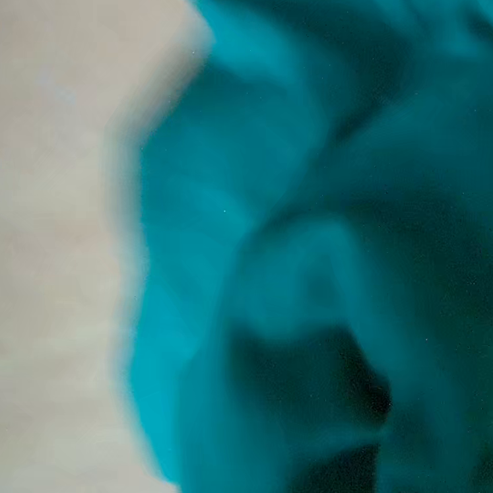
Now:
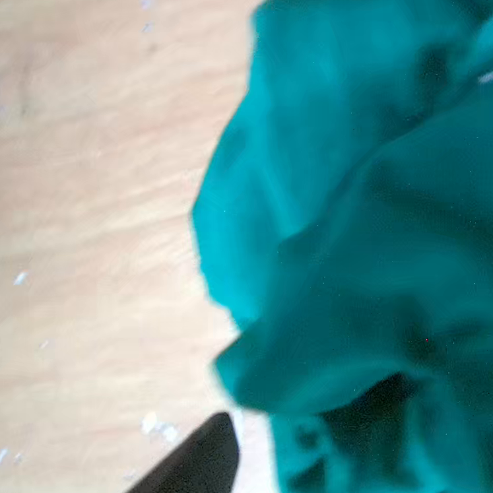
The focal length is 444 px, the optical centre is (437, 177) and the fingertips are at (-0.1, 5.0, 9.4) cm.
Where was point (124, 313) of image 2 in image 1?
[72, 445]
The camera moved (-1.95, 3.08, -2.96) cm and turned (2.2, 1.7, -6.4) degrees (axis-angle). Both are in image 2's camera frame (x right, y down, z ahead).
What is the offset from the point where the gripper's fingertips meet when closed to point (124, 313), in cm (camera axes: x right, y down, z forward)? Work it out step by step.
In image 1: (72, 445)
Lens distortion: small
Without the rotation = (72, 445) rotated by (-2.2, -1.7, 6.4) degrees = (10, 431)
Shift in y = 431 − 313 = 118 px
Pixels from centre = 431 − 177 = 254 px
Depth = (focal length × move down − pixels from centre × move ahead) / shift = (444 × 3.08 − 254 × (-2.96)) / 118 = (1367.52 − (-751.84)) / 118 = 2119.36 / 118 = 18.0 cm
Right of the camera ≈ -12.7 cm
Down from the camera ≈ 5.2 cm
From the fingertips = (right, down, depth) − fingertips = (-12.7, 5.2, 18.0) − (-0.1, 5.0, 9.4) = (-12.6, 0.2, 8.6) cm
Would the fingertips close on that exact spot? no
